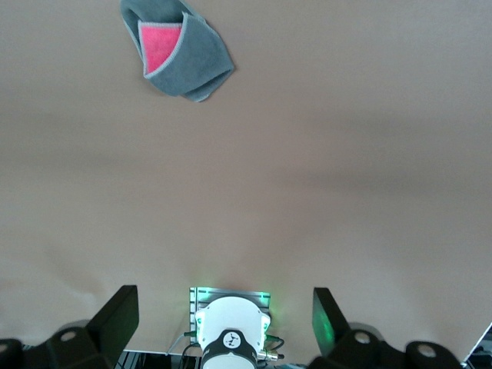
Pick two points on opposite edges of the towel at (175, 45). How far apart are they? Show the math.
Physical size ≈ 12.3 cm
Edge pixels: (141, 58), (215, 31)
Apparent size = √((215 − 141)² + (58 − 31)²) = 79 px
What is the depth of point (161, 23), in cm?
43.3
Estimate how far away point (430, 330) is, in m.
0.764
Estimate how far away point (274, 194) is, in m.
0.594
